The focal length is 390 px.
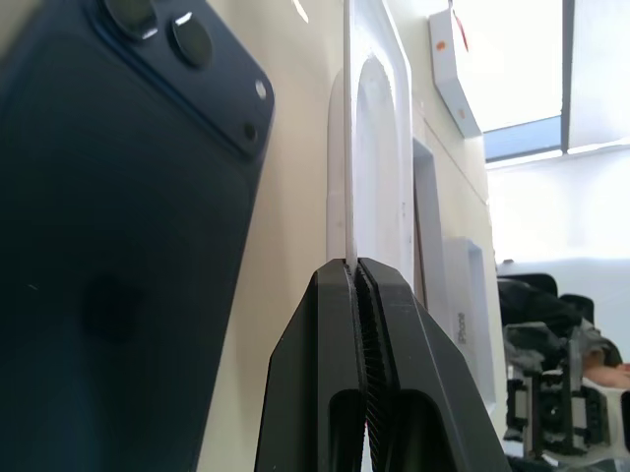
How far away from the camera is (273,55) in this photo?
0.184 metres

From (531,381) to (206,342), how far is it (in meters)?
0.264

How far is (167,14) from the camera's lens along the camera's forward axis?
12.1 cm

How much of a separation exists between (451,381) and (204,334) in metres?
0.085

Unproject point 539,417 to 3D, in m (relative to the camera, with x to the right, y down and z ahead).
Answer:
(0.159, 0.129, 0.272)

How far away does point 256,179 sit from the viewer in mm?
154

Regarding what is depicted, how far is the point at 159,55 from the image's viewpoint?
118 millimetres

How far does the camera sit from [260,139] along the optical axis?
0.158 m

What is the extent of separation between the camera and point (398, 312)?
0.232 ft

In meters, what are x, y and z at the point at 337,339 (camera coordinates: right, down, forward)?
(0.004, 0.017, 0.064)

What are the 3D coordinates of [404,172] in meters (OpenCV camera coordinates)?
(0.043, -0.031, 0.189)

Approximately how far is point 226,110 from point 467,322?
0.362 m

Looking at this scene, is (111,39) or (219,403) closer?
(111,39)

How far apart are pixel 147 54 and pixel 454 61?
1.363 ft

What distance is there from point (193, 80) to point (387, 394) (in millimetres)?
117

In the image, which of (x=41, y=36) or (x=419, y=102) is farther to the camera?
(x=419, y=102)

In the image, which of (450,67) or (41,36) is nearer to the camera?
(41,36)

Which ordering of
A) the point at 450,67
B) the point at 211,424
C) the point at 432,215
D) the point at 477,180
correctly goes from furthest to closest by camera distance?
the point at 477,180
the point at 450,67
the point at 432,215
the point at 211,424

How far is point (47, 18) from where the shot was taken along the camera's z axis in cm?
9.1

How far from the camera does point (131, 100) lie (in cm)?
11.0

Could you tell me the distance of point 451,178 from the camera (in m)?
0.481

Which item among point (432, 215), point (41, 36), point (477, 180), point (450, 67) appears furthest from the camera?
point (477, 180)

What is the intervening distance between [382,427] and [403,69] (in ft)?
0.582
